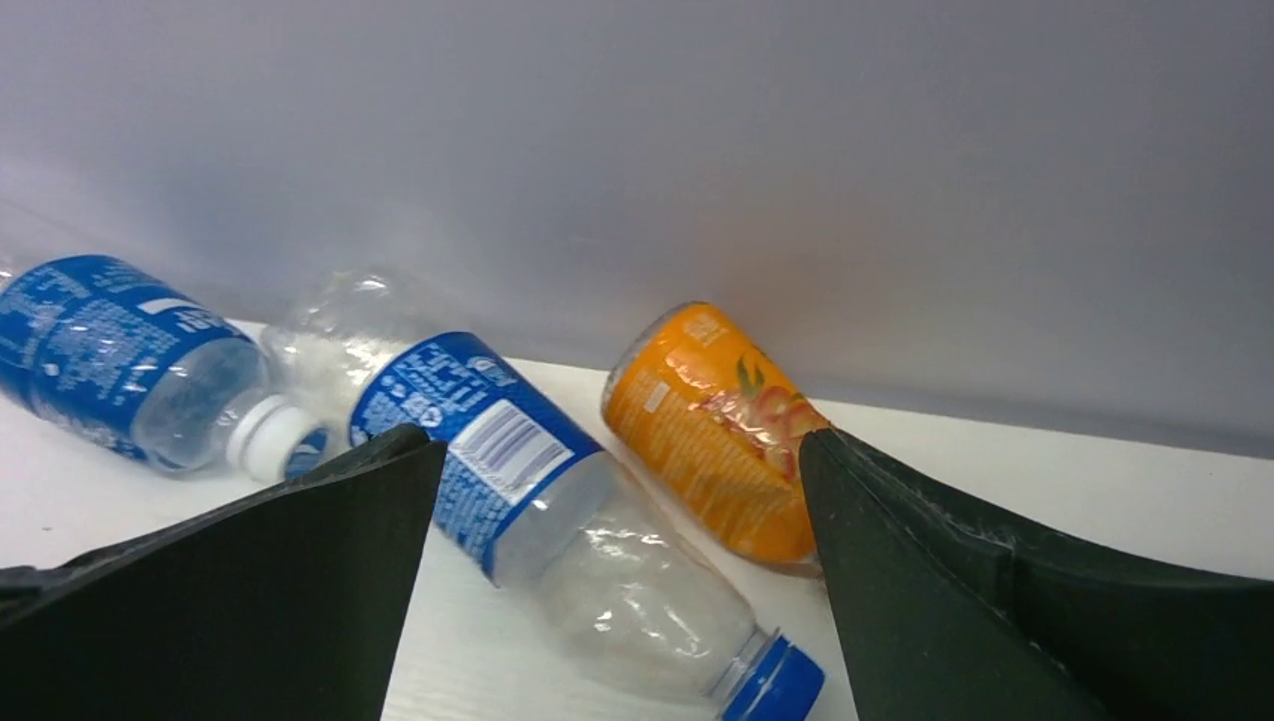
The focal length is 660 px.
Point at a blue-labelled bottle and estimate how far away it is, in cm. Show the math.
Location: (546, 511)
Endpoints: (486, 575), (603, 451)
Apparent size = √((603 − 486)² + (575 − 451)²) = 170 px
Real size ≈ 5.3 cm
Distance from the camera = focal length × real size / apparent size = 660 × 5.3 / 170 = 20.6 cm
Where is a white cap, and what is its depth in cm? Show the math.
Location: (277, 443)
Endpoints: (253, 477), (302, 410)
Apparent size = √((302 − 253)² + (477 − 410)²) = 83 px
Real size ≈ 3.0 cm
Distance from the camera = focal length × real size / apparent size = 660 × 3.0 / 83 = 23.9 cm
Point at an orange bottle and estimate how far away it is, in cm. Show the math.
Location: (705, 409)
Endpoints: (678, 495), (792, 384)
Apparent size = √((792 − 678)² + (495 − 384)²) = 159 px
Real size ≈ 5.4 cm
Distance from the camera = focal length × real size / apparent size = 660 × 5.4 / 159 = 22.4 cm
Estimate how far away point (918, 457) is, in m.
0.265
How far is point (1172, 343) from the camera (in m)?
0.226
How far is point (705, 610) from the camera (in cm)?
21.5
